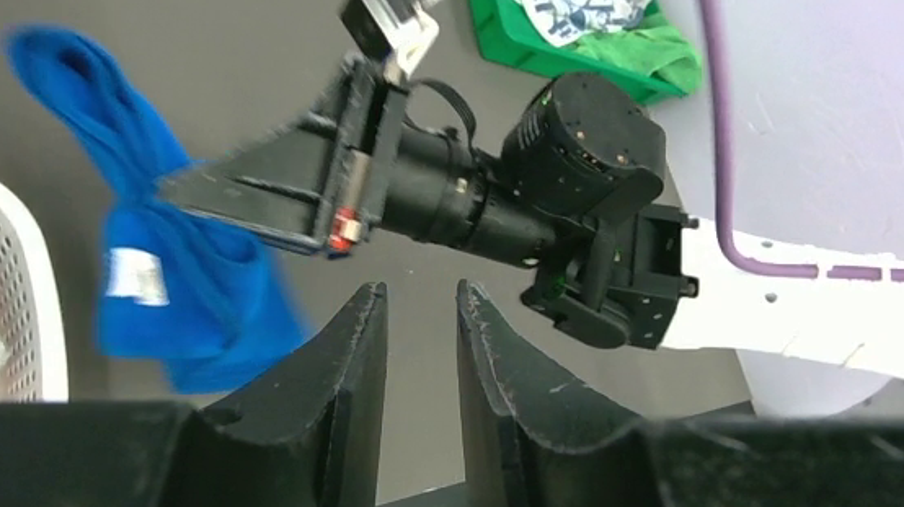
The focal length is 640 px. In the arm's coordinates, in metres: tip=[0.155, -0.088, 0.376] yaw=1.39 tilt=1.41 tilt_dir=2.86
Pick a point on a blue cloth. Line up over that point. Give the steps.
Blue cloth: pixel (229, 325)
Going straight down, the gripper lands at: (122, 466)
Error right in the image: about 0.005 m
Error up in the image: about 0.045 m
Image right, in the arm's axes = (cos(yaw), sin(yaw)) = (cos(1.39), sin(1.39)) = (0.180, 0.984)
Image up, in the arm's axes = (-sin(yaw), cos(yaw)) = (-0.984, 0.180)
Move = error right * image right + error up * image up = 0.005 * (0.180, 0.984) + 0.045 * (-0.984, 0.180) = (-0.043, 0.013) m
New position = tip + move = (0.155, -0.088) + (-0.043, 0.013) = (0.112, -0.075) m
Length of the move = sqrt((-0.043)^2 + 0.013^2) = 0.045 m
Lined up already (within 0.02 m)? 0.045 >= 0.02, so no
